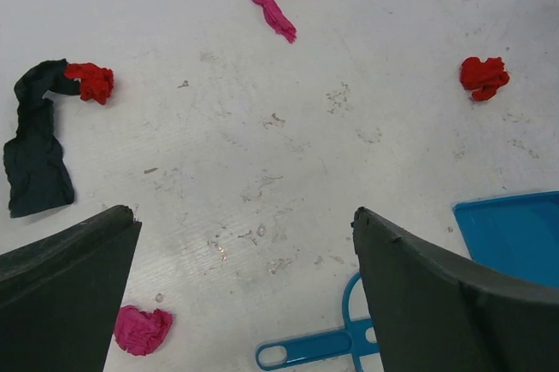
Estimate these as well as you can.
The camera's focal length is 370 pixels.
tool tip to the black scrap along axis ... 13.2 cm
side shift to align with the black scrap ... 18.6 cm to the left
